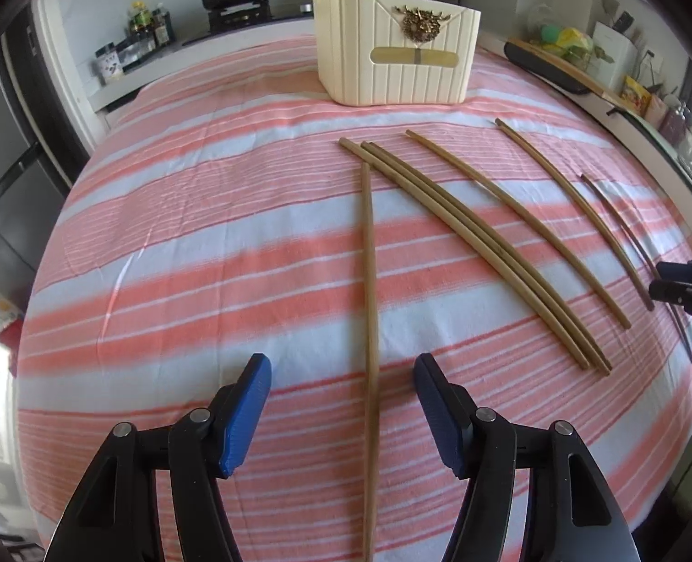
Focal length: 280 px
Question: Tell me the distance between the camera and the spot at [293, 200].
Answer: Depth: 17.2 cm.

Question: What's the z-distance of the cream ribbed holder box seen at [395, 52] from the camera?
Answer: About 20.0 cm.

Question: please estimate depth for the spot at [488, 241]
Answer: The depth is 15.2 cm.

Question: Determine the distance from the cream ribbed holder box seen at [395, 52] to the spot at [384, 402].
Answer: ~28.3 cm

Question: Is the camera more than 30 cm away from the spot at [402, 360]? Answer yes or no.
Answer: no

